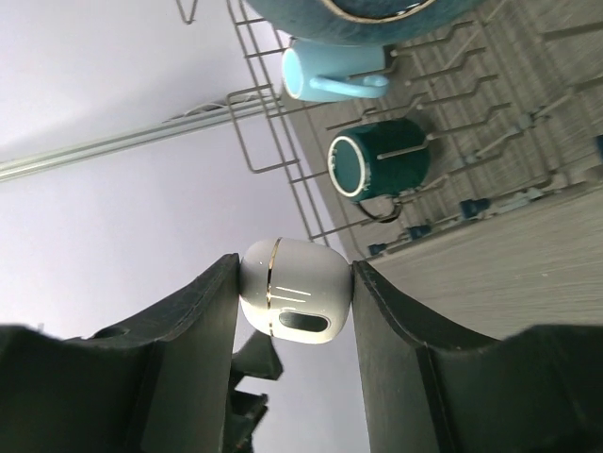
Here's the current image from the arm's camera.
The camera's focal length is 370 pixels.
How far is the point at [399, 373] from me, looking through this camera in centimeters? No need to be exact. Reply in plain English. Its depth is about 8 cm.
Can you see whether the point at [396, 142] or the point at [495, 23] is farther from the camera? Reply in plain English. The more distant is the point at [396, 142].
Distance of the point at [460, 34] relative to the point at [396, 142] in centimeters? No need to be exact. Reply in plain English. Estimated: 12 cm.
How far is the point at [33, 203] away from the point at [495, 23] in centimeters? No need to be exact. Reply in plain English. I get 92 cm.
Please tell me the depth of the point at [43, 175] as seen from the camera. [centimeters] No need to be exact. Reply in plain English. Estimated at 82 cm.
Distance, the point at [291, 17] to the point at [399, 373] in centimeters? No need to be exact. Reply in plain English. It's about 27 cm.
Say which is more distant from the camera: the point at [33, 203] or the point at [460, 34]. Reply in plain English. The point at [33, 203] is deeper.
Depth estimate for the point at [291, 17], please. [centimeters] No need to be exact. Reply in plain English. Its depth is about 27 cm.
